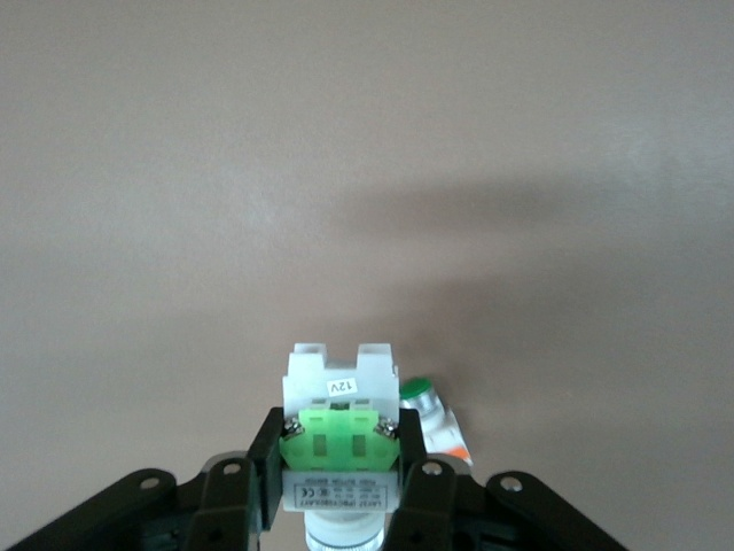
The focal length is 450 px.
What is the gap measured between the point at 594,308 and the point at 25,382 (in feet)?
1.306

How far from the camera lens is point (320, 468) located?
0.139 metres

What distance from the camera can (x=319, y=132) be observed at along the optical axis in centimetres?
28.0

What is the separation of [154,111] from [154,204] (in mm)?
59

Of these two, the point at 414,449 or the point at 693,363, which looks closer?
the point at 414,449

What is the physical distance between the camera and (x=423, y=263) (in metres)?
0.291

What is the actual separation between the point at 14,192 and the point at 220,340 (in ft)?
0.549

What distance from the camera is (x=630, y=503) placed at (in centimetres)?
31.3

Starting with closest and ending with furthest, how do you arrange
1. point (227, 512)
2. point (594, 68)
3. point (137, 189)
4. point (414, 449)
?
1. point (227, 512)
2. point (414, 449)
3. point (594, 68)
4. point (137, 189)

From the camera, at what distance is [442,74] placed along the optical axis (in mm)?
271

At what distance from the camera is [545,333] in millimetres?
295

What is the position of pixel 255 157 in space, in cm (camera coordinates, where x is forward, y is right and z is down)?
(28.4, -7.4, -7.8)

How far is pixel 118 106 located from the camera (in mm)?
282

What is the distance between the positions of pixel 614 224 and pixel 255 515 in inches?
10.64

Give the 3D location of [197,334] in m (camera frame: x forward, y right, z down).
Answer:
(0.304, -0.119, 0.037)

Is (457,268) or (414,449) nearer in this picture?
(414,449)

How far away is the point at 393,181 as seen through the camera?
28.3cm

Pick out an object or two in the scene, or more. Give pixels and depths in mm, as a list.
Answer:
- red button [341, 441]: 138 mm
